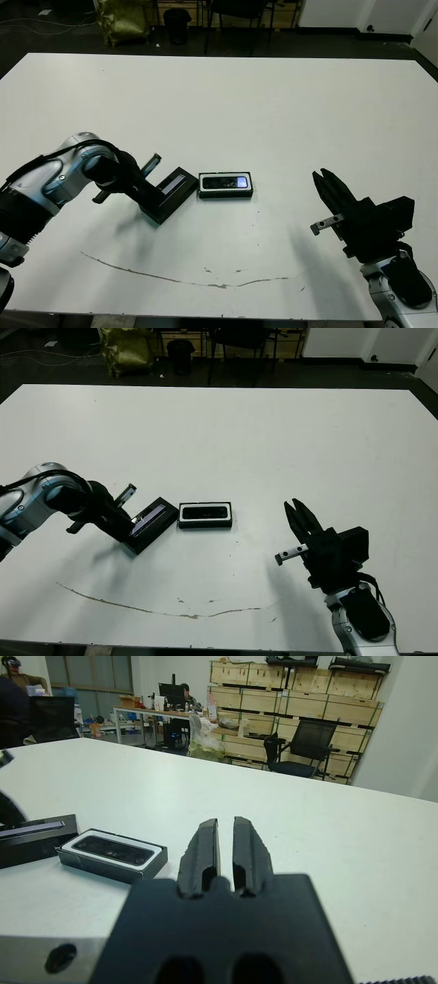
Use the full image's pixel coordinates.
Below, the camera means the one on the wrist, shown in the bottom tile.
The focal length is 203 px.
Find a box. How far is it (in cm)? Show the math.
Position in the image: (69, 856)
Opposite edges: (63, 844), (160, 868)
Size in pixels = √((160 - 63)² + (868 - 844)²) = 100 px
Actual size ≈ 10.8 cm
Depth = focal length · actual size / size in pixels = 203 · 10.8 / 100 = 21.9 cm
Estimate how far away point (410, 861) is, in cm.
29.6
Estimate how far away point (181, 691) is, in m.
3.577
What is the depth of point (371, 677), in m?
2.180
